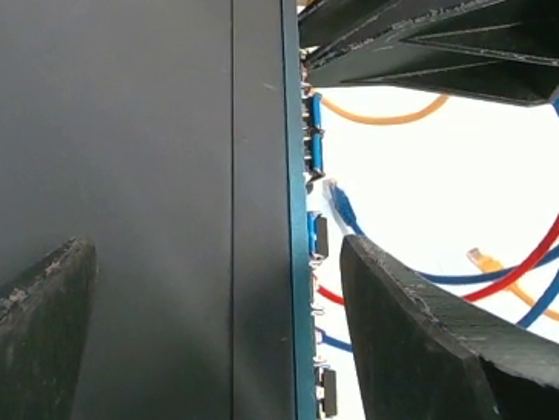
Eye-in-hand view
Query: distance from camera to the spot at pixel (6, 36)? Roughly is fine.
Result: approximately 17 centimeters
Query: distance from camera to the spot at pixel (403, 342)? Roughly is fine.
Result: approximately 10 centimeters
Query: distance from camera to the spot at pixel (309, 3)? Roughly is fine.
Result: approximately 21 centimeters
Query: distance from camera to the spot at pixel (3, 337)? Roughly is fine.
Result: approximately 9 centimeters
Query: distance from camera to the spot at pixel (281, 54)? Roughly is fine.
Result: approximately 19 centimeters
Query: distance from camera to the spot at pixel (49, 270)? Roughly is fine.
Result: approximately 11 centimeters
